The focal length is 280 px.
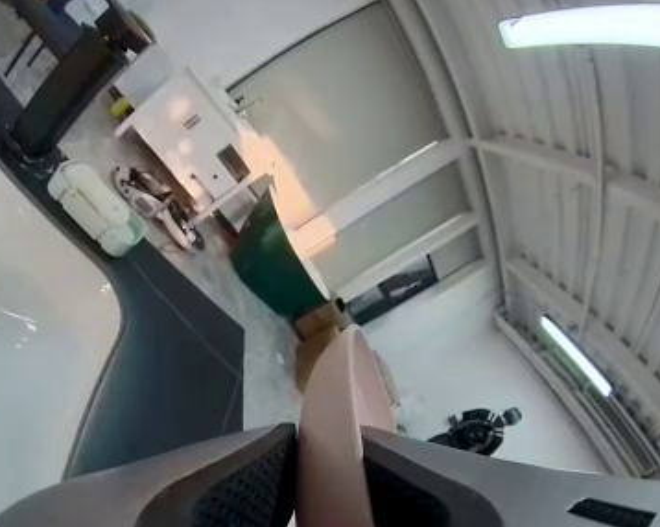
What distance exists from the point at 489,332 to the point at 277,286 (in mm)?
3852

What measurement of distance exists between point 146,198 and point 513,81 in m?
2.913

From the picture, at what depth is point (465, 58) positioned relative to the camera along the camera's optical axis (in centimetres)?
222.4

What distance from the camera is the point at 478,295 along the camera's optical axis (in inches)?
158.04

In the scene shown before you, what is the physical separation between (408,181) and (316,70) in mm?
1456

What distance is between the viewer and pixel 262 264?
90.28 inches

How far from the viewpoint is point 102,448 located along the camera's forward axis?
143 mm

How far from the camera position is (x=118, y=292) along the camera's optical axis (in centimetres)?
25.0

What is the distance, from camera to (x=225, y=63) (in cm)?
204.8

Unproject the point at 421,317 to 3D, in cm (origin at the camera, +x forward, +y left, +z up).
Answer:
(395.3, -133.7, -77.8)

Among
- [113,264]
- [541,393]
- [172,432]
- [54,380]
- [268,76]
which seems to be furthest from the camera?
[541,393]

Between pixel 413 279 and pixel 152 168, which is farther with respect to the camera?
pixel 413 279

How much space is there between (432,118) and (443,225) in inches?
51.13

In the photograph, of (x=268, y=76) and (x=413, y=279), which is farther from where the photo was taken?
(x=413, y=279)

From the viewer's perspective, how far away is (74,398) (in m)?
0.152

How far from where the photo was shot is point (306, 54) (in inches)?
88.35

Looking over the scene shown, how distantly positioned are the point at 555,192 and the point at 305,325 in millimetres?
2759

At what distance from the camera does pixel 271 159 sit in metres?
2.623

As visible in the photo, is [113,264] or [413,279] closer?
[113,264]

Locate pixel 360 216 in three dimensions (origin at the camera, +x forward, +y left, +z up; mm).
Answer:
(3061, -334, 517)

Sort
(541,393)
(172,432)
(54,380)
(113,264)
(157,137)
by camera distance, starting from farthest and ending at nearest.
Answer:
(541,393)
(157,137)
(113,264)
(172,432)
(54,380)

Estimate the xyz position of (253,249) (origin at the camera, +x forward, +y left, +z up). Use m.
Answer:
(2.262, 0.631, 0.120)

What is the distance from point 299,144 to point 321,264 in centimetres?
137.7
